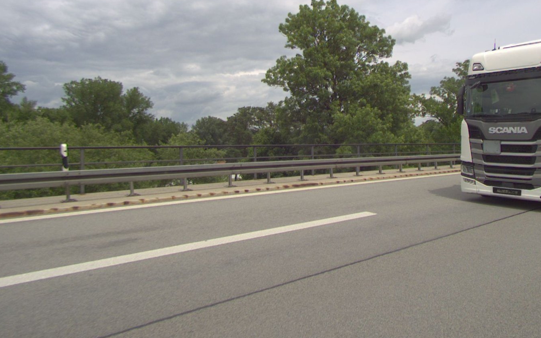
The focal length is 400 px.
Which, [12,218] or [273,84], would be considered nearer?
[12,218]

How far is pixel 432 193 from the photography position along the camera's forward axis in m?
10.0

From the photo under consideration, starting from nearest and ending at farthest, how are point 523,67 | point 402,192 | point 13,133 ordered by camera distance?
point 523,67, point 402,192, point 13,133

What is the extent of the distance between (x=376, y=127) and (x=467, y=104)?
63.6 ft

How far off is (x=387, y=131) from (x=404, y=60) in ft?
28.2

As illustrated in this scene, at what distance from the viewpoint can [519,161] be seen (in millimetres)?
8348

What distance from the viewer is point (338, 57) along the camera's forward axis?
34967 millimetres

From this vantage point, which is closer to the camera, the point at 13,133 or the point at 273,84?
the point at 13,133

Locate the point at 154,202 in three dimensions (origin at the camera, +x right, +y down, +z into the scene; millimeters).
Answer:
(-2438, 665, 8791)

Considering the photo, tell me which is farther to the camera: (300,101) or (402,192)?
(300,101)

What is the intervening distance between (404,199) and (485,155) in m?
2.14

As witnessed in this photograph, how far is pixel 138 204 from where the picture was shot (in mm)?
8548

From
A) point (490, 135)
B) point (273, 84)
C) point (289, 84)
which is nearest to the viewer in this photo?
point (490, 135)

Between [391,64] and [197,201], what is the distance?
33.0 metres

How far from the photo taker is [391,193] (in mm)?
10012

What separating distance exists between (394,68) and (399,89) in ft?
10.2

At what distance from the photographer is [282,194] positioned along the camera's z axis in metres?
9.90

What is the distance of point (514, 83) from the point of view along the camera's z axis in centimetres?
1005

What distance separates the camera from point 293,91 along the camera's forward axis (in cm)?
3601

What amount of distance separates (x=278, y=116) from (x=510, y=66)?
28.8 metres

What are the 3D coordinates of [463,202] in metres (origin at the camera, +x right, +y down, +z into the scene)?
(4.35, 0.72, 8.78)

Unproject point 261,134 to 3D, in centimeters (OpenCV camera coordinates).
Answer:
(-77, -301, 3653)

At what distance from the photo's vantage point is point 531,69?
8054mm
